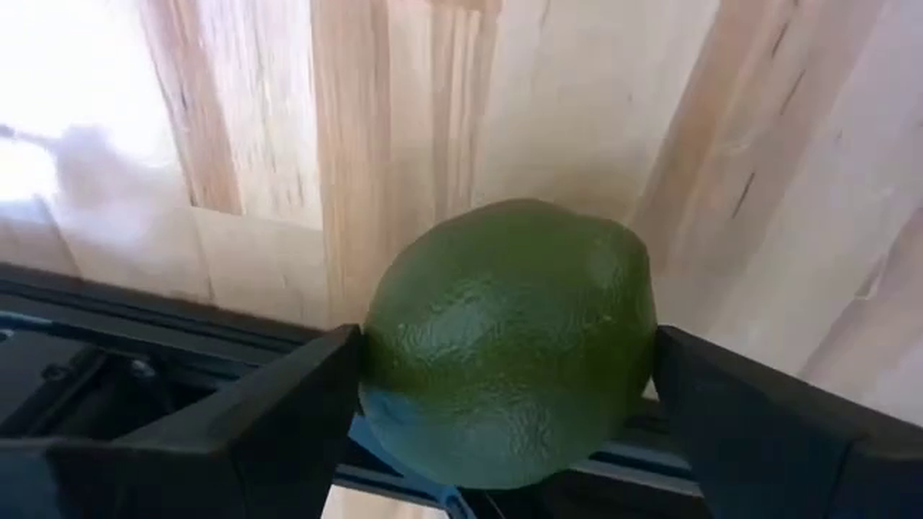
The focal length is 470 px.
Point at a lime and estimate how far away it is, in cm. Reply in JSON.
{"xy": [508, 342], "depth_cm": 8.6}
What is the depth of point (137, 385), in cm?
16.8
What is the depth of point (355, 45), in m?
0.104
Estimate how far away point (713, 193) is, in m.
0.113
